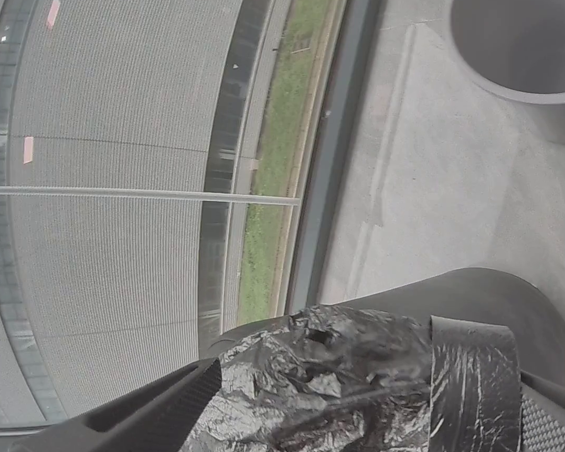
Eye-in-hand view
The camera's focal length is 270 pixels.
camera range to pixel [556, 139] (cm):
26.1
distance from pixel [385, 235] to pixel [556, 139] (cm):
40.1
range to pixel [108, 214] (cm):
53.8
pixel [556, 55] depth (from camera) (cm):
24.6
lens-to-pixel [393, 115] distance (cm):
56.7
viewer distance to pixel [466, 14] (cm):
22.3
